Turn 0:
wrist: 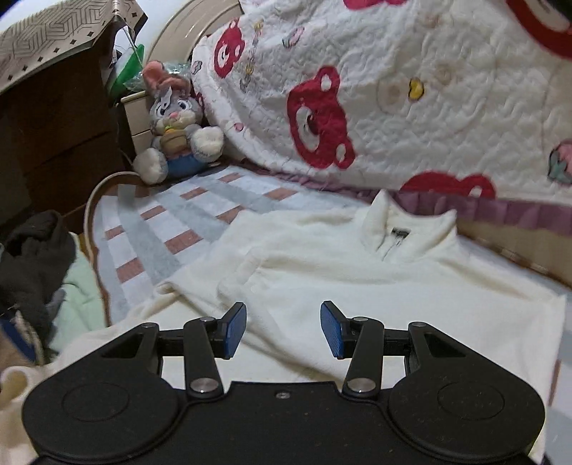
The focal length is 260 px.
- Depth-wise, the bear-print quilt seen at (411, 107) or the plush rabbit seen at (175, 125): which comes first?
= bear-print quilt
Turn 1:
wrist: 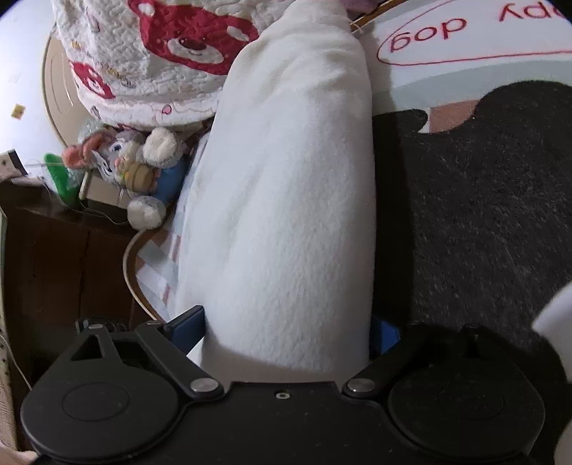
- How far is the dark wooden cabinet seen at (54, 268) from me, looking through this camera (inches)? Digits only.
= 23.8
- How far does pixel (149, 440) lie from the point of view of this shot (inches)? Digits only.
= 1.5
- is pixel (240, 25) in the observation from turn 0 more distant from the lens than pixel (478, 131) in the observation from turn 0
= Yep
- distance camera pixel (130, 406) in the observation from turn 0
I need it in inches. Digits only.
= 1.8
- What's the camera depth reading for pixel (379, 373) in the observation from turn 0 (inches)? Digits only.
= 2.5
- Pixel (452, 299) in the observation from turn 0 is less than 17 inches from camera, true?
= Yep
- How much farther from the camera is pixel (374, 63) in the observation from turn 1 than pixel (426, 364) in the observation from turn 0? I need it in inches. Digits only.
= 5.1
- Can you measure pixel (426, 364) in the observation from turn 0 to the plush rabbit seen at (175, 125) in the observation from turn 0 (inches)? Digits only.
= 38.0
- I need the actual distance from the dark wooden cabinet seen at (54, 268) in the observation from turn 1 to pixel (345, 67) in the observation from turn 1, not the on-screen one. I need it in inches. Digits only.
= 35.4
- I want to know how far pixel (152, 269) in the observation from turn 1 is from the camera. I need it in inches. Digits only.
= 29.1
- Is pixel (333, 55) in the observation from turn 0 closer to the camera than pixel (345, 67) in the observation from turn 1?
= Nope
